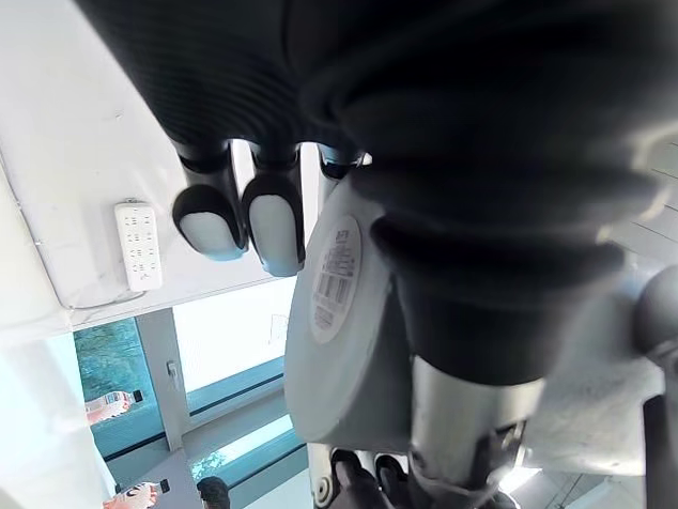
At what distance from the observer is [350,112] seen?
2.57 inches

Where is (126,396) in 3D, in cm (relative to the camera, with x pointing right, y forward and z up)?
(-45.5, 69.7, -30.4)

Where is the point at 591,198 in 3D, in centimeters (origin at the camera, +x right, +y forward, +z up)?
(4.3, 5.5, 1.0)

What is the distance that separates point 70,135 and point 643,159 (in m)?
0.779

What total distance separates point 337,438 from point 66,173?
764 millimetres

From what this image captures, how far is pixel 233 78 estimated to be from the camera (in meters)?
0.068

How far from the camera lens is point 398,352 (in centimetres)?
8.0

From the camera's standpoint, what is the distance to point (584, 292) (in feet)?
0.185

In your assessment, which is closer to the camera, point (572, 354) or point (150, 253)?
point (572, 354)

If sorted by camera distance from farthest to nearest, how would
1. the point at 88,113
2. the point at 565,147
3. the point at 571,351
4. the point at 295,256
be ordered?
the point at 88,113, the point at 295,256, the point at 571,351, the point at 565,147

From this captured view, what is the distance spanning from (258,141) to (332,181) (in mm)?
50

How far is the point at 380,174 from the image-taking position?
65mm

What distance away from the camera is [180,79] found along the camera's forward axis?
69 mm

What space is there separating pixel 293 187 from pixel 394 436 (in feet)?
0.267

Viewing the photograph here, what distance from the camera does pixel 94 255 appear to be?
0.742 meters

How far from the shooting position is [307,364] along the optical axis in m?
0.113

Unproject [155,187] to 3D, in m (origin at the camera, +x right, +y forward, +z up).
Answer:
(-0.400, 0.722, 0.146)

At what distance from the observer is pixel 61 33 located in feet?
1.668

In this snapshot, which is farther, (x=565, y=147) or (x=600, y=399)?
(x=600, y=399)

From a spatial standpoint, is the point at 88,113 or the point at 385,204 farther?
the point at 88,113

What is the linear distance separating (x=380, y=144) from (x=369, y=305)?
40 mm

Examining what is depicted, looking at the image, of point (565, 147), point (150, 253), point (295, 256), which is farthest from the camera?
point (150, 253)

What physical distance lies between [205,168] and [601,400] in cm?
13.4
